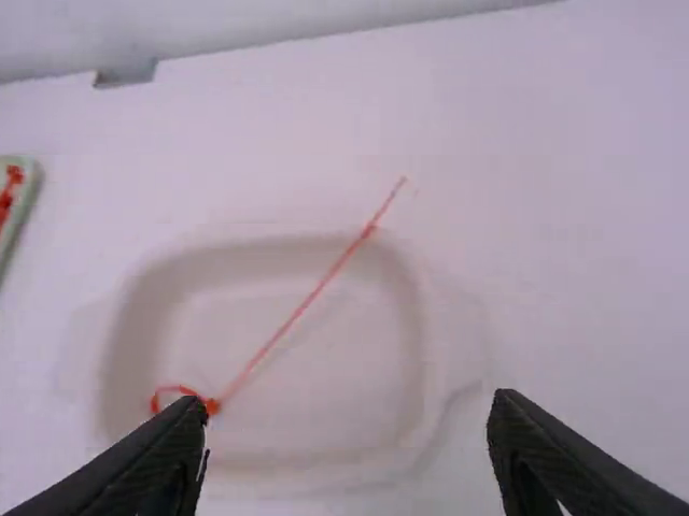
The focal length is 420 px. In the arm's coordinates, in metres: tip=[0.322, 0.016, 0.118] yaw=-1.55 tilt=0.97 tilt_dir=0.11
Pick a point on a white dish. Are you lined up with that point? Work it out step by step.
White dish: pixel (432, 321)
Going straight down, the gripper lands at: (383, 461)
Error right in the picture: about 0.029 m
Error up in the picture: about 0.068 m
Picture right, in the arm's axes = (cos(yaw), sin(yaw)) = (cos(-1.55), sin(-1.55)) = (0.021, -1.000)
Picture up, in the arm's axes = (-sin(yaw), cos(yaw)) = (1.000, 0.021)
Move = error right * picture right + error up * picture up = 0.029 * (0.021, -1.000) + 0.068 * (1.000, 0.021) = (0.069, -0.028) m
Goal = tip + move = (0.322, 0.016) + (0.069, -0.028) = (0.391, -0.012) m
Distance to move = sqrt(0.069^2 + (-0.028)^2) = 0.074 m
Lined up (within 0.02 m)? 0.074 >= 0.02, so no
